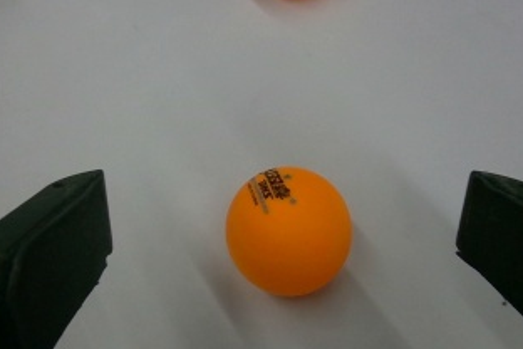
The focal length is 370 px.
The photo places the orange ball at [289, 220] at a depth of 98 mm.
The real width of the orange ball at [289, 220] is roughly 37 mm.
